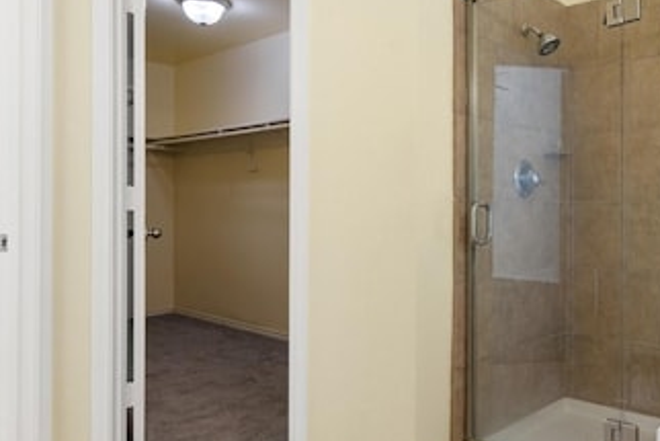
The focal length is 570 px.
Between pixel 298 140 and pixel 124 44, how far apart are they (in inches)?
28.3

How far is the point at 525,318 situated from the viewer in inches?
96.3

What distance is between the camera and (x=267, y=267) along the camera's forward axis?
5.17 meters

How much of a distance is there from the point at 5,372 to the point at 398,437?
4.44 feet

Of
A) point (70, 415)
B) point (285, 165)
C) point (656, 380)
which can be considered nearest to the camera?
point (656, 380)

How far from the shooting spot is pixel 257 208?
5.29 meters

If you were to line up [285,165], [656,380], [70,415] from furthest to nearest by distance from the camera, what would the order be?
1. [285,165]
2. [70,415]
3. [656,380]

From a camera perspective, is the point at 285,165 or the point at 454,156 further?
the point at 285,165

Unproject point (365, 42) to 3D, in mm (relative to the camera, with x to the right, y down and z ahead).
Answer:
(149, -659, 2112)

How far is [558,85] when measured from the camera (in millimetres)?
2352

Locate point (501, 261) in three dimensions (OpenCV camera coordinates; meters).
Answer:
(0.75, 0.18, 2.38)

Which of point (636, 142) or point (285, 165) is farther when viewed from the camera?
point (285, 165)

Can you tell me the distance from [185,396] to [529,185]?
90.9 inches

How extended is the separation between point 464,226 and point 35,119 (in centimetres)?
157

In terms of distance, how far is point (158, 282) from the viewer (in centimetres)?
623

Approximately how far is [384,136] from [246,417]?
68.7 inches

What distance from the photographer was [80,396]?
2.23 metres

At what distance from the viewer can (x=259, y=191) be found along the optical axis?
17.3 feet

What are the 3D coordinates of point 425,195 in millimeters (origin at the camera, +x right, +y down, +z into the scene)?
(378, -95, 2155)

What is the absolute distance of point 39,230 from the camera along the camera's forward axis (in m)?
2.15

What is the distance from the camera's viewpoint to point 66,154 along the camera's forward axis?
221cm

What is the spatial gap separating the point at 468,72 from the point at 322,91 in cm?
63

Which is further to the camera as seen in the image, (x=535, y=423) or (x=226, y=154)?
(x=226, y=154)
